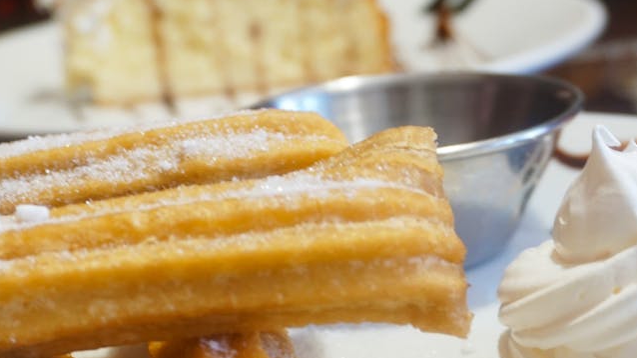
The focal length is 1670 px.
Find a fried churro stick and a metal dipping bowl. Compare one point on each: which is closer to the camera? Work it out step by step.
Fried churro stick: at (113, 278), depth ≈ 24.6 cm
Metal dipping bowl: at (467, 136), depth ≈ 33.5 cm
Compare the depths: 24.6 < 33.5
Answer: fried churro stick
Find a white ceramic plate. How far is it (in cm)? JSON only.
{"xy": [42, 105], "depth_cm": 46.8}
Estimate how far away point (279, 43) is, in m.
0.48
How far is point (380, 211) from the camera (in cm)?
24.8
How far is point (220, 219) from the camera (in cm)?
24.8
